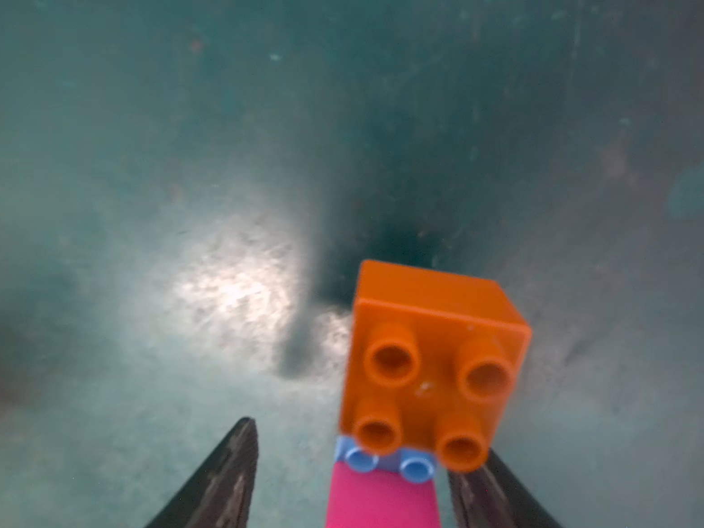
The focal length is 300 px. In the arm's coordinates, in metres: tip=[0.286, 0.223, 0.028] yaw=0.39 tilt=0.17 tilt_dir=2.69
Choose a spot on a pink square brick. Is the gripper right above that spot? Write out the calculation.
Pink square brick: pixel (379, 507)
Where the gripper would land: (341, 439)
Error right in the image ≈ 0.011 m
Error up in the image ≈ 0.003 m
Image right, in the arm's axes = (cos(yaw), sin(yaw)) = (cos(0.39), sin(0.39)) = (0.925, 0.380)
Image up, in the arm's axes = (-sin(yaw), cos(yaw)) = (-0.380, 0.925)
Move = error right × image right + error up × image up = 0.011 × (0.925, 0.380) + 0.003 × (-0.380, 0.925) = (0.009, 0.007) m
New position = tip + move = (0.286, 0.223) + (0.009, 0.007) = (0.295, 0.230) m
Length of the move = √(0.009² + 0.007²) = 0.011 m
Lined up (within 0.02 m)? 0.011 < 0.02, so yes
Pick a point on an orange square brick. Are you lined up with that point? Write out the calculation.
Orange square brick: pixel (442, 334)
Where the gripper would land: (341, 439)
Error right in the image ≈ 0.021 m
Error up in the image ≈ 0.051 m
Image right, in the arm's axes = (cos(yaw), sin(yaw)) = (cos(0.39), sin(0.39)) = (0.925, 0.380)
Image up, in the arm's axes = (-sin(yaw), cos(yaw)) = (-0.380, 0.925)
Move = error right × image right + error up × image up = 0.021 × (0.925, 0.380) + 0.051 × (-0.380, 0.925) = (0.000, 0.055) m
New position = tip + move = (0.286, 0.223) + (0.000, 0.055) = (0.286, 0.278) m
Length of the move = √(0.000² + 0.055²) = 0.055 m
Lined up (within 0.02 m)? 0.055 ≥ 0.02, so no
